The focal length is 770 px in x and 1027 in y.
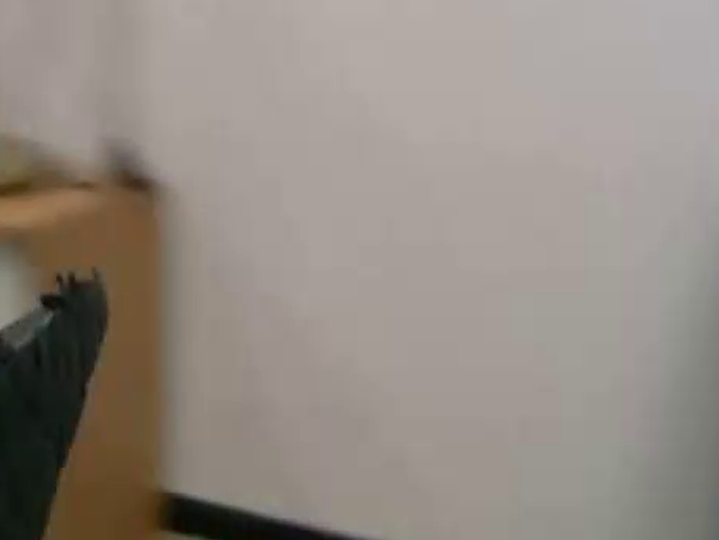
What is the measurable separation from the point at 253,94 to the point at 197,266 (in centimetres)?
21.5

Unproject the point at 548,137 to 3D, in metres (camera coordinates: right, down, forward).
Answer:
(0.251, -0.132, 1.020)

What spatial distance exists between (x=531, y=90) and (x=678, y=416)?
38.8cm

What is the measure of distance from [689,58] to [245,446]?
2.468 ft

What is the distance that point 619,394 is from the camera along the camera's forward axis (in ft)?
3.43

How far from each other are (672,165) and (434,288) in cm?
33.6

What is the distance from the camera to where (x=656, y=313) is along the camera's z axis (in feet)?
3.34

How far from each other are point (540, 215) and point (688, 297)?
20.8cm

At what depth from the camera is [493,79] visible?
3.366ft

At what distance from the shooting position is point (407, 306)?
1097 mm

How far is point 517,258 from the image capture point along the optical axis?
105.1 cm

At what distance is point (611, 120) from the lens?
3.276 ft

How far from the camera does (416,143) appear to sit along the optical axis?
41.83 inches

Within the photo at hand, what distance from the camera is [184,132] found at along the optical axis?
114.0cm

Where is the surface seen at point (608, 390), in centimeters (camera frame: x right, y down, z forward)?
(34.3, 12.5, 104.7)

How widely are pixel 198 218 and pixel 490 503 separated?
53.7cm

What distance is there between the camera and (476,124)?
1.04m

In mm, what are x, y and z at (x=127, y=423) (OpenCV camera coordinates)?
(-331, 164, 1083)
